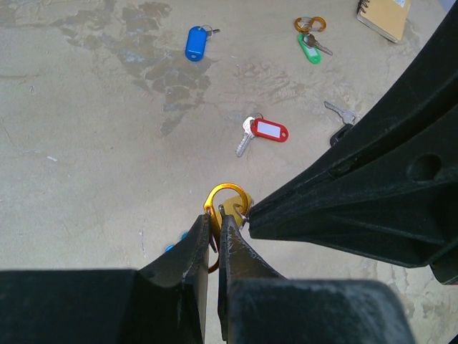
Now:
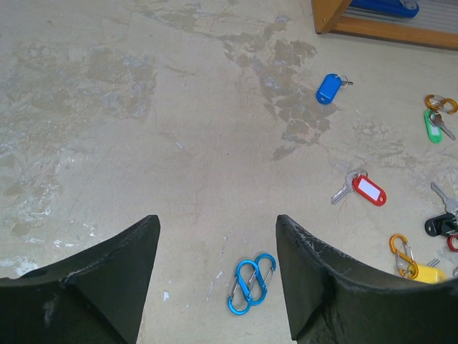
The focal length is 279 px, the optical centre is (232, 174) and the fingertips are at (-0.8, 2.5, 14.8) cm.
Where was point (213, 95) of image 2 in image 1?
[71, 91]
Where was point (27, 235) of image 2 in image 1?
out of view
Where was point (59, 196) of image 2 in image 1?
out of view
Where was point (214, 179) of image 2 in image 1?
[106, 179]
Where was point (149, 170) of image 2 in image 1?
[26, 199]
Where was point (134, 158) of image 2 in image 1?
[2, 192]
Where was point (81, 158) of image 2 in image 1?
out of view
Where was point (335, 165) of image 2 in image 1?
[228, 118]
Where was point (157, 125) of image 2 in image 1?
[15, 147]
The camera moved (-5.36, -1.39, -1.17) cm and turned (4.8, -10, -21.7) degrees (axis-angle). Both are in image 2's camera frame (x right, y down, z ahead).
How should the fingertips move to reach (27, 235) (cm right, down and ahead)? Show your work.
Same point in image 1: out of view, so can't triangulate
Depth by eye ≈ 25.1 cm
Right of the camera ≈ -18.7 cm
Down from the camera ≈ 5.6 cm
Offset = (right, down, depth) - fingertips = (-18.7, 5.6, 25.1) - (-0.8, 2.5, 14.8) = (-17.9, 3.1, 10.3) cm
Between the fingers? no
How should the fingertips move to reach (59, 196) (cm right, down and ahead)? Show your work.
Same point in image 1: out of view, so can't triangulate
Depth by eye ≈ 26.4 cm
Right of the camera = (x - centre x) · depth / focal length = (59 - 232) · 26.4 / 279 = -16.4 cm
Down from the camera = (y - centre y) · depth / focal length = (196 - 174) · 26.4 / 279 = 2.1 cm
Offset = (right, down, depth) - fingertips = (-16.4, 2.1, 26.4) - (-0.8, 2.5, 14.8) = (-15.6, -0.4, 11.6) cm
Between the fingers? no
